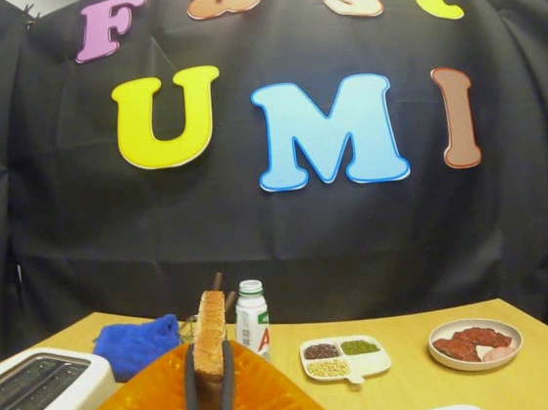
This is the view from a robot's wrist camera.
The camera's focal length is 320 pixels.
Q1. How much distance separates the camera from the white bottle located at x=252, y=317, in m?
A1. 0.471 m

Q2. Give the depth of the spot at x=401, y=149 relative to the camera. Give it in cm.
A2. 70.3 cm

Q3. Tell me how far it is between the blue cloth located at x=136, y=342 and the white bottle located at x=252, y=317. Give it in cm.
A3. 22.3 cm

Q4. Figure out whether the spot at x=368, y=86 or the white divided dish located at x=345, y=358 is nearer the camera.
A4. the white divided dish located at x=345, y=358

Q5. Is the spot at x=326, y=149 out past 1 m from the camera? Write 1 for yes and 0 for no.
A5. 0

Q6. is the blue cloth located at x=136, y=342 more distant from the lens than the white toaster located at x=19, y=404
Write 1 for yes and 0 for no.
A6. 1

